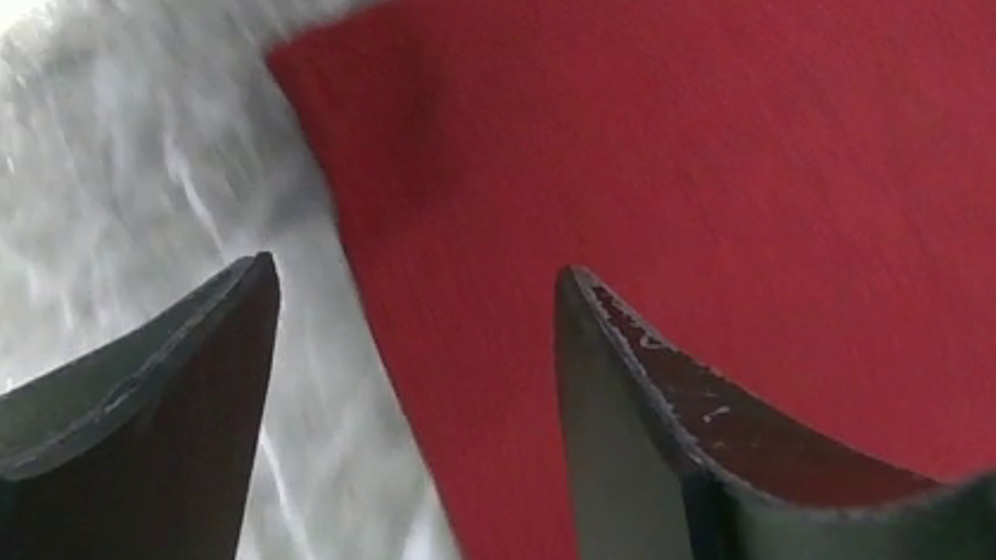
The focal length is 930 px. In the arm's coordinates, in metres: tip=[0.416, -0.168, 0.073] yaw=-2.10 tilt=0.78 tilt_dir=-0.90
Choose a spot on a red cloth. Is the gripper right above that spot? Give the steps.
Red cloth: pixel (862, 107)
Spot straight below the gripper: (330, 209)
Gap right in the image ≈ 0.138 m
Gap up in the image ≈ 0.021 m
Image right, in the arm's axes = (cos(yaw), sin(yaw)) = (cos(-2.10), sin(-2.10)) = (-0.505, -0.863)
Image up, in the arm's axes = (-sin(yaw), cos(yaw)) = (0.863, -0.505)
Move = gap right × image right + gap up × image up = 0.138 × (-0.505, -0.863) + 0.021 × (0.863, -0.505) = (-0.052, -0.130) m
New position = tip + move = (0.416, -0.168) + (-0.052, -0.130) = (0.364, -0.298) m
Distance to move = √((-0.052)² + (-0.130)²) = 0.140 m
Lined up (within 0.02 m)? 0.140 ≥ 0.02, so no
